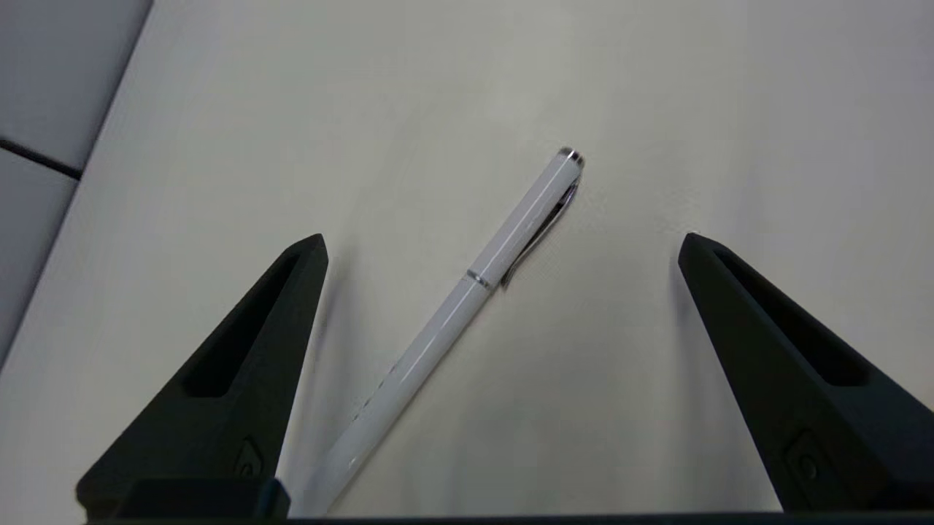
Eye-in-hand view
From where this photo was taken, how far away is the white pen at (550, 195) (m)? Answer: About 0.144 meters
